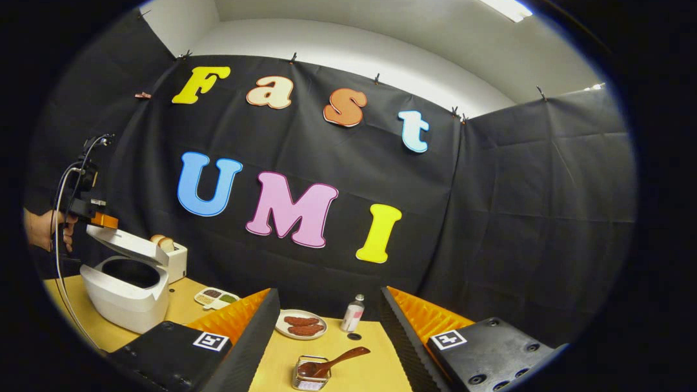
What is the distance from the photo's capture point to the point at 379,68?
1.15 metres

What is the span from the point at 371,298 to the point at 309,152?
2.795 ft

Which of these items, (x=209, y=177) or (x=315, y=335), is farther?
(x=209, y=177)

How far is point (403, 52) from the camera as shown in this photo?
125.0 cm

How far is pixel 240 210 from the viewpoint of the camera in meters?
0.82

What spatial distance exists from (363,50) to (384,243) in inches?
57.96

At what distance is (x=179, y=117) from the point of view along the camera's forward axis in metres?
0.71

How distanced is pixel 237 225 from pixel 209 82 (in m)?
0.89

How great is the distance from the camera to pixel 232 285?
777 mm

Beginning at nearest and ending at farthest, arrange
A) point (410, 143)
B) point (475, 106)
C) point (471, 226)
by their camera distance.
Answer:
point (471, 226) → point (410, 143) → point (475, 106)

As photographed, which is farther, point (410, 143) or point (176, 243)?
point (410, 143)

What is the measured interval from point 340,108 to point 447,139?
68.3cm

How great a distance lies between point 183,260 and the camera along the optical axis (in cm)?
62.5

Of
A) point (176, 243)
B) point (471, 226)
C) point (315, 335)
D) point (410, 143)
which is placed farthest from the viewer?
point (410, 143)

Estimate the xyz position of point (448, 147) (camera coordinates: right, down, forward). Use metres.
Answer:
(0.613, -0.331, 1.129)

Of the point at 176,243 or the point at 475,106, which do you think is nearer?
the point at 176,243

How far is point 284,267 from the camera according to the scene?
0.83 meters

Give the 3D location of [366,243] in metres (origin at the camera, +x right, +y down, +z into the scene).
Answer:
(0.087, 0.247, 0.927)

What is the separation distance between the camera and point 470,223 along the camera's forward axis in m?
0.93

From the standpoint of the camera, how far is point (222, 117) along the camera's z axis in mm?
799

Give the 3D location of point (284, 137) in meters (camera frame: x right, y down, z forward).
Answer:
(-0.286, -0.303, 0.884)

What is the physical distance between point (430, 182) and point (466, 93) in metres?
1.09

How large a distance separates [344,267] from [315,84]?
105.4cm
